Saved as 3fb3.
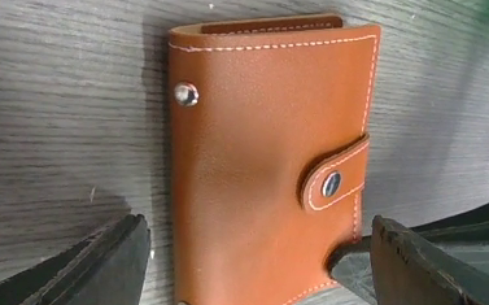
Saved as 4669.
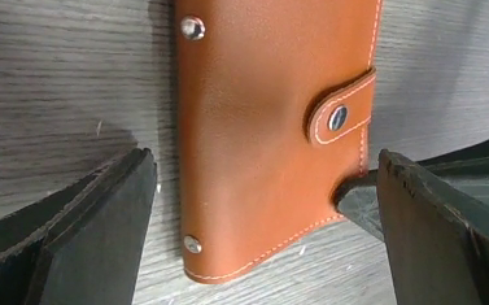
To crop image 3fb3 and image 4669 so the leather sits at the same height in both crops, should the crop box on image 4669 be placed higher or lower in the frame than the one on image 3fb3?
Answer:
higher
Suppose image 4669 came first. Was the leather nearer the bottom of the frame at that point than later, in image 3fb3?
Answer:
no
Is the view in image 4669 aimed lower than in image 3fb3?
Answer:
yes
